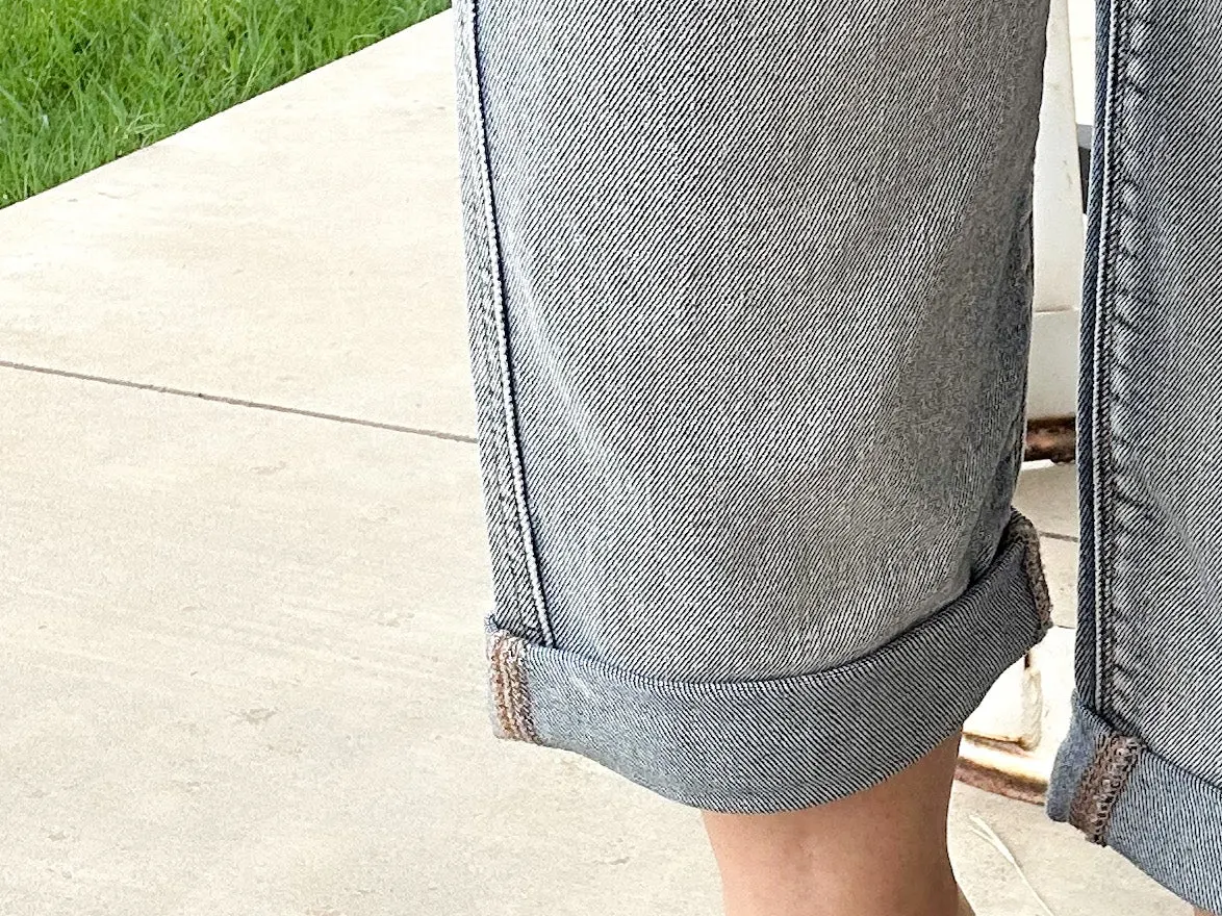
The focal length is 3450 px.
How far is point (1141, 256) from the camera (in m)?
0.820
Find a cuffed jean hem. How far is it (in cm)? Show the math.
Position in the image: (783, 711)
Edges: (504, 735), (1043, 634)
Size in pixels = √((1043 - 504)² + (735 - 634)²) = 548 px
Real size ≈ 12.9 cm
Depth = focal length · real size / size in pixels = 3450 · 12.9 / 548 = 81.2 cm
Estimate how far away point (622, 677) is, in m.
0.803
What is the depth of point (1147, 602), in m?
0.850
